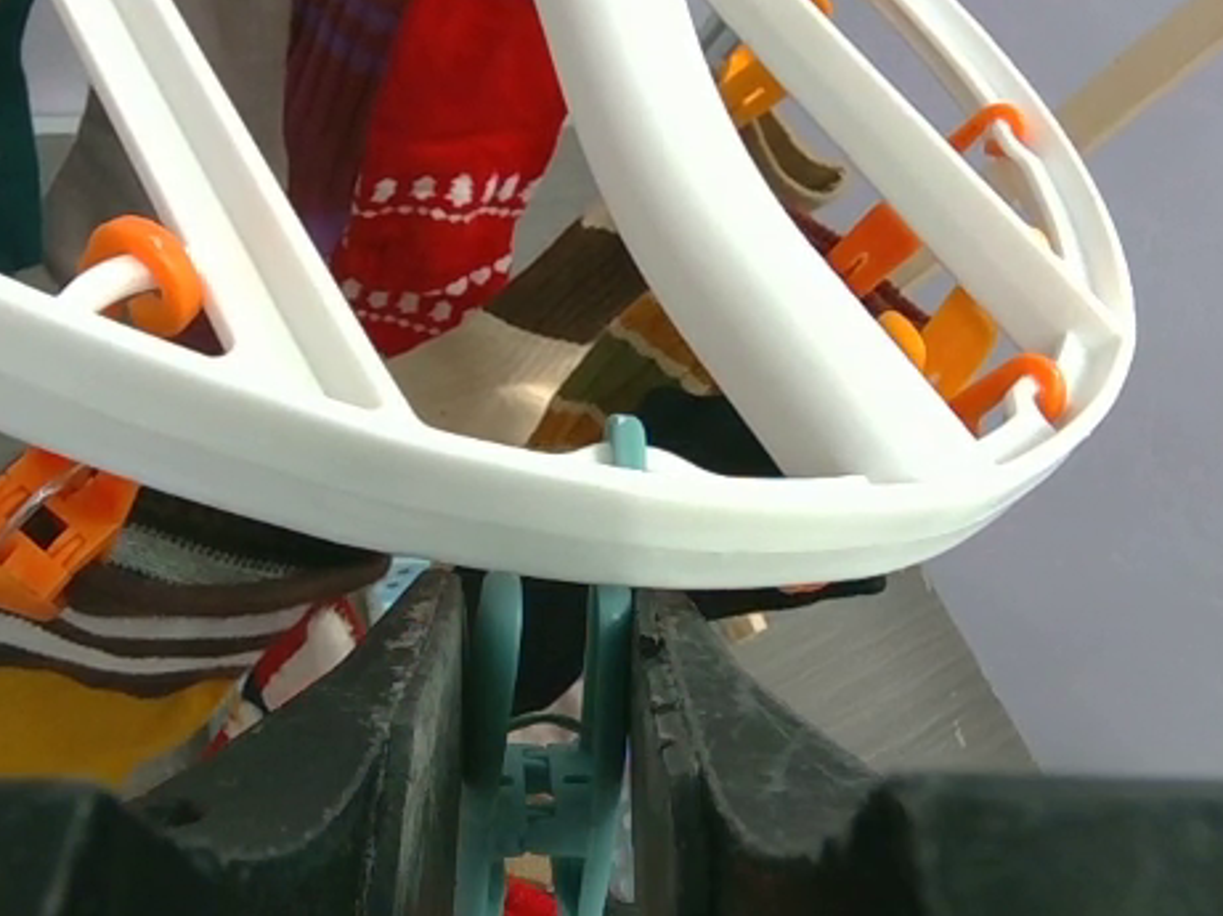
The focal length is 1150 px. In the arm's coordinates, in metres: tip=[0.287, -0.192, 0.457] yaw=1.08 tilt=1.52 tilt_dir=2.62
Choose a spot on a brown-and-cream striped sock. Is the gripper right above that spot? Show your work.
Brown-and-cream striped sock: at (96, 654)
Where the gripper would land: (537, 599)
Error right in the picture ≈ -0.045 m
Error up in the picture ≈ 0.010 m (measured in the arm's xy plane; from this camera angle, the point appears below the landing spot)
Picture right, in the arm's axes = (cos(yaw), sin(yaw)) = (cos(1.08), sin(1.08)) = (0.471, 0.882)
Picture up, in the arm's axes = (-sin(yaw), cos(yaw)) = (-0.882, 0.471)
Move = error right * picture right + error up * picture up = -0.045 * (0.471, 0.882) + 0.010 * (-0.882, 0.471) = (-0.030, -0.035) m
New position = tip + move = (0.287, -0.192) + (-0.030, -0.035) = (0.257, -0.227) m
Distance to move = sqrt((-0.030)^2 + (-0.035)^2) = 0.046 m
Lined up (within 0.02 m)? 0.046 >= 0.02, so no
